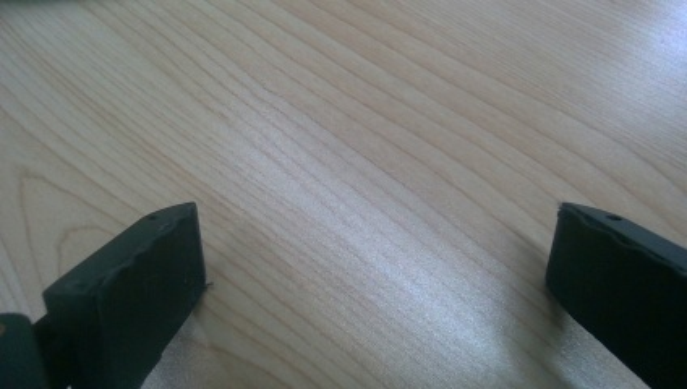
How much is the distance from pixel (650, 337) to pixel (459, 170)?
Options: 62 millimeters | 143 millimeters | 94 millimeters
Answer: 62 millimeters
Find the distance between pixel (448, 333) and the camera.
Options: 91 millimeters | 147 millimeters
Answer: 91 millimeters
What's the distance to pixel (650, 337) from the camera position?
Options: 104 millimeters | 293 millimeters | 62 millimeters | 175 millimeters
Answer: 62 millimeters
